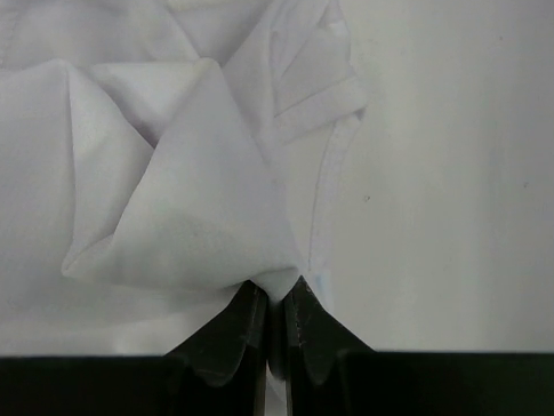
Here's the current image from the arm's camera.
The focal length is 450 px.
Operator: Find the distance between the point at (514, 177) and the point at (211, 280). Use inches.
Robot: Around 9.4 in
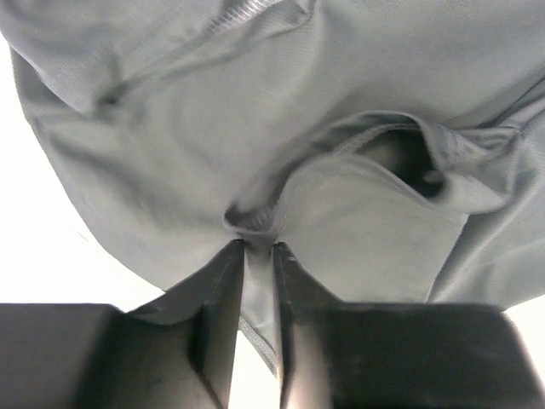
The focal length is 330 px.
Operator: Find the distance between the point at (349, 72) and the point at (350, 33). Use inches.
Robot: Around 0.7 in
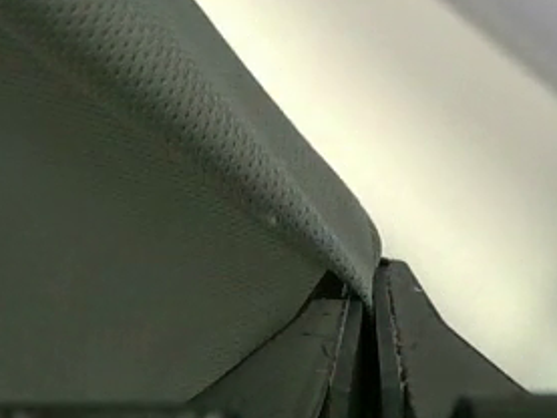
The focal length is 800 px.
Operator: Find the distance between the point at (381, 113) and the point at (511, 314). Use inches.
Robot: Around 7.7 in
